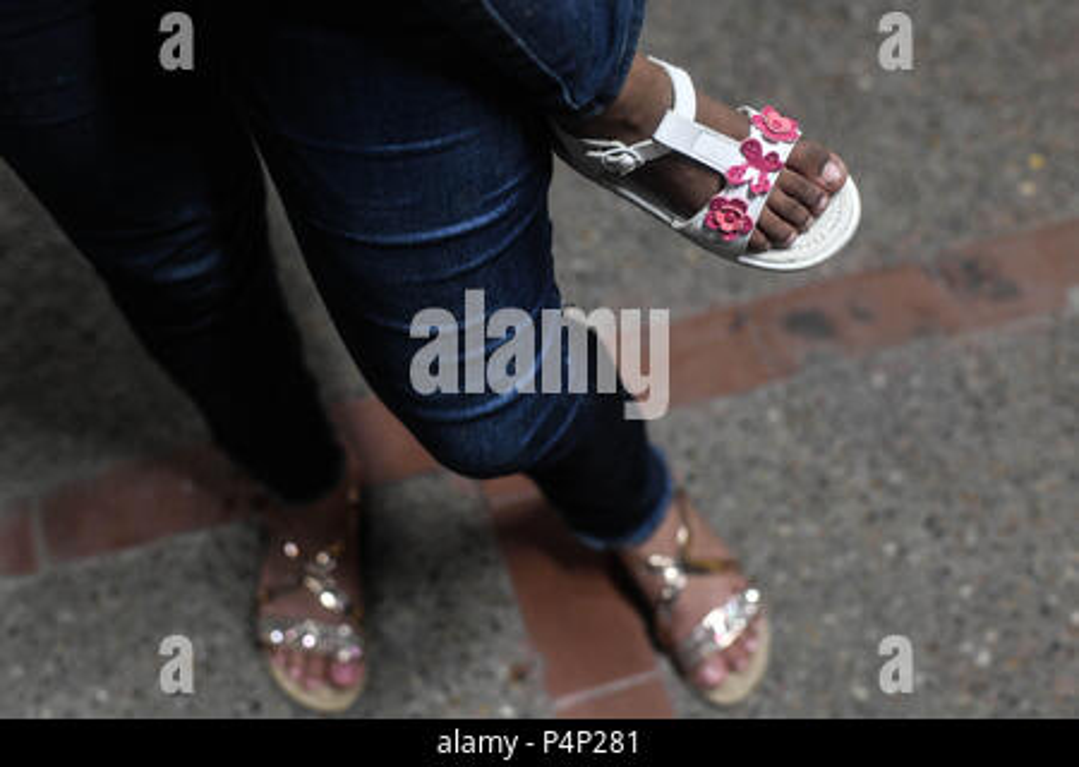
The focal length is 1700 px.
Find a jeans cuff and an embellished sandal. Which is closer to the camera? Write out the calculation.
Jeans cuff: pixel (648, 518), depth: about 124.3 cm
Embellished sandal: pixel (737, 171), depth: about 93.1 cm
Depths: 93.1 < 124.3
Closer: embellished sandal
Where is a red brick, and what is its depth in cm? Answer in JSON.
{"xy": [142, 504], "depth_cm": 139.9}
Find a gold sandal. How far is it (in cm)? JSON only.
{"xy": [312, 629], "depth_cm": 129.8}
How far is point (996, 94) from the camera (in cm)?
154.9
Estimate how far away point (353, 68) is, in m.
0.825
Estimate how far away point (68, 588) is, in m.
1.359
